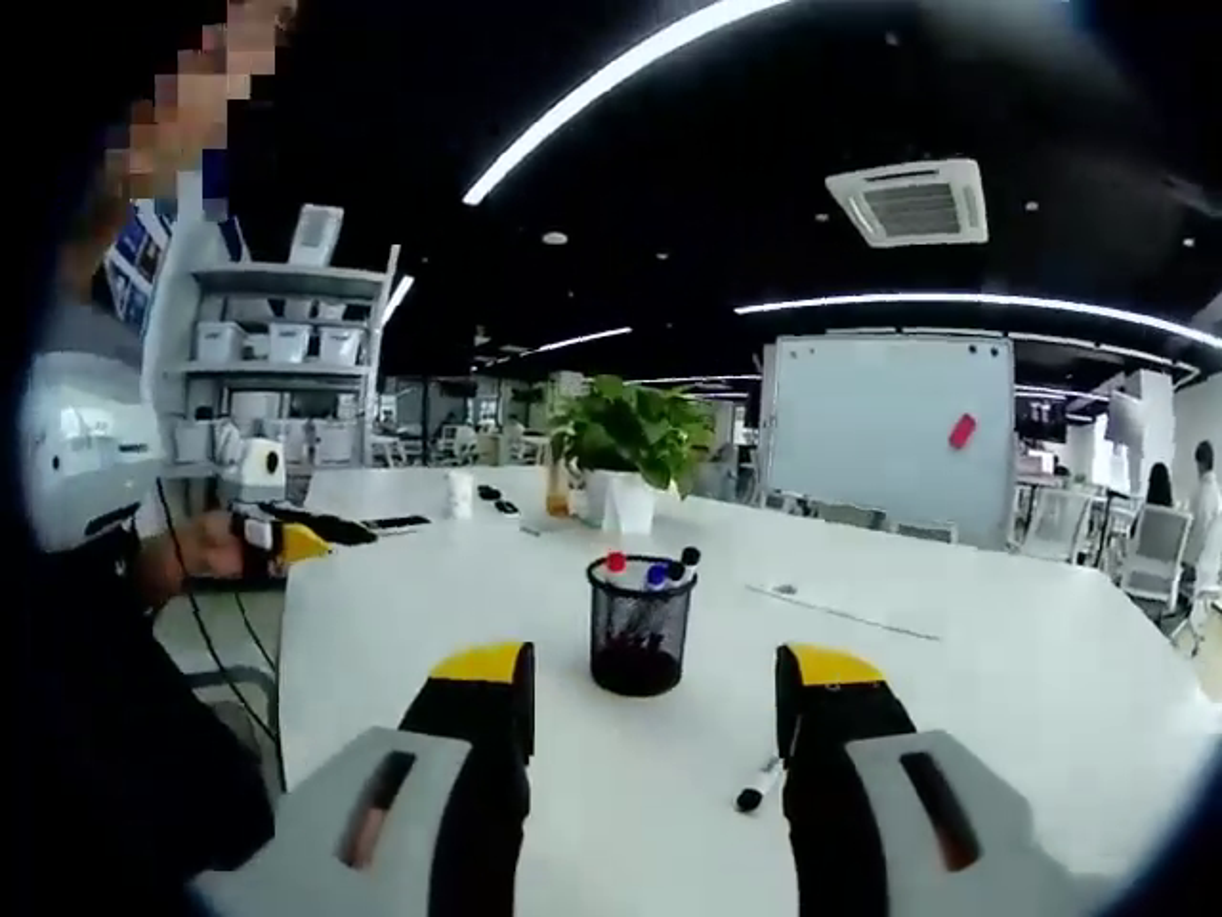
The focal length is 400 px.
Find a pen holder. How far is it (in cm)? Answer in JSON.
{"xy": [638, 625], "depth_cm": 28.4}
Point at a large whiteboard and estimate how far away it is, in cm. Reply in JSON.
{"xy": [871, 405], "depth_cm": 118.0}
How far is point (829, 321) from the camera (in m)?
4.33
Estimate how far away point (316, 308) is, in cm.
251.0
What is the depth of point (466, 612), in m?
0.41
